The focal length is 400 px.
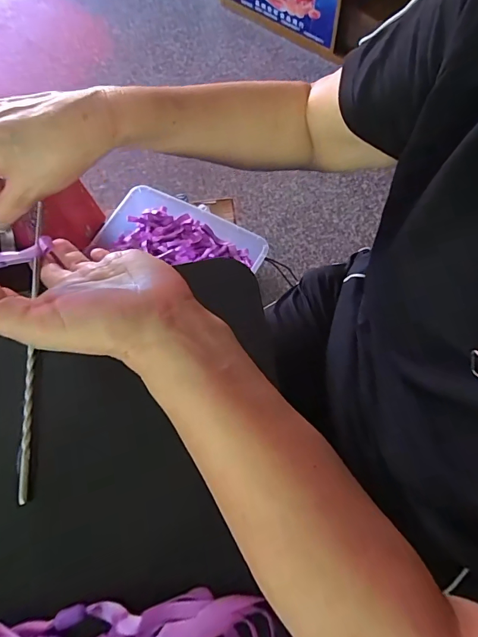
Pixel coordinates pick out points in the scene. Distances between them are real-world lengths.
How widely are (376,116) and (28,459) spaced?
336 mm

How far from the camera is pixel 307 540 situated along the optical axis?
0.206 metres

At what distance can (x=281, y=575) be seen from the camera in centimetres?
21.3

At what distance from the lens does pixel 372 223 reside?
3.830 ft

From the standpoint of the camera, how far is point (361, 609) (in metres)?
0.199

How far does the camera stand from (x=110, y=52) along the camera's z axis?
1491 millimetres

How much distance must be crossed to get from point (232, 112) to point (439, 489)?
0.993 ft

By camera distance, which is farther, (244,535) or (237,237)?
(237,237)

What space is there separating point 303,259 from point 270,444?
3.175 ft

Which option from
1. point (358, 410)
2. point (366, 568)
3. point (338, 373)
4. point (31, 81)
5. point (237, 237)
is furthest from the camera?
point (31, 81)

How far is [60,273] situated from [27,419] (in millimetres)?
102

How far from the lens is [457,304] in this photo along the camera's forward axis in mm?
238

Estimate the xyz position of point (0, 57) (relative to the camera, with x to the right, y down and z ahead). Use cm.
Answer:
(-92.5, -103.3, 146.2)

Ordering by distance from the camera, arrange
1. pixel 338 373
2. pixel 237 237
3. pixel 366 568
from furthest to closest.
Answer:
pixel 237 237
pixel 338 373
pixel 366 568

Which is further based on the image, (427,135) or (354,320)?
(354,320)

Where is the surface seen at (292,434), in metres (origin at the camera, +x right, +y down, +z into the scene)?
(0.031, 0.058, 0.233)

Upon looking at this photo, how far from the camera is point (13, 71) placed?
144.7 cm

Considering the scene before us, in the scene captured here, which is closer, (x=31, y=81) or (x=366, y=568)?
(x=366, y=568)

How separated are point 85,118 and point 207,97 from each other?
0.321ft

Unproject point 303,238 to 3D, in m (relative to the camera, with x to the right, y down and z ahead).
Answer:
(0.197, -0.253, 1.162)

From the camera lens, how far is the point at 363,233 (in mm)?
1152

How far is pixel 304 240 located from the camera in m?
1.160

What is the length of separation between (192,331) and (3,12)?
7.563 ft
